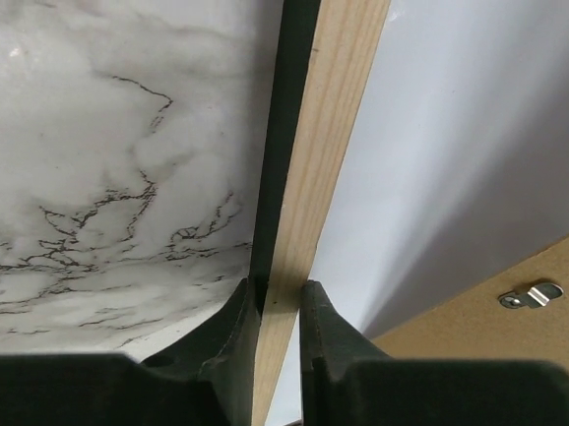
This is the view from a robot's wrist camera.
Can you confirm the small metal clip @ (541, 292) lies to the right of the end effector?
yes
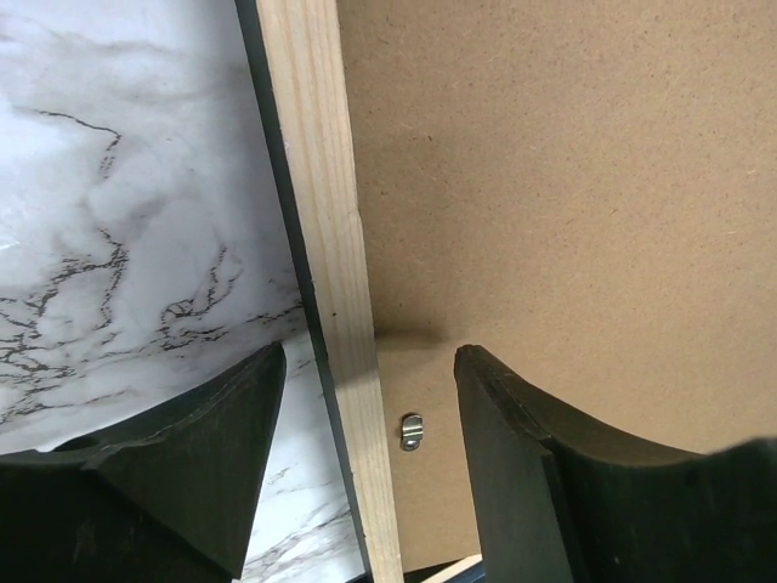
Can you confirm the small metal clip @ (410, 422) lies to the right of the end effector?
yes
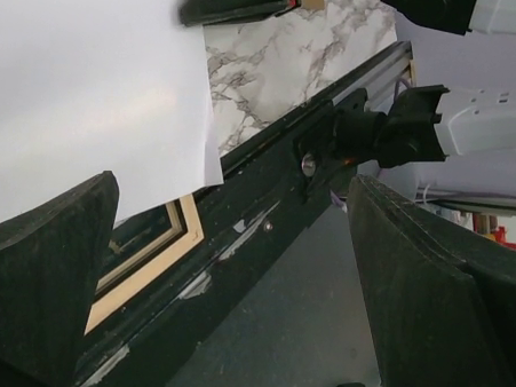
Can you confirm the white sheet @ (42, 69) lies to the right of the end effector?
no
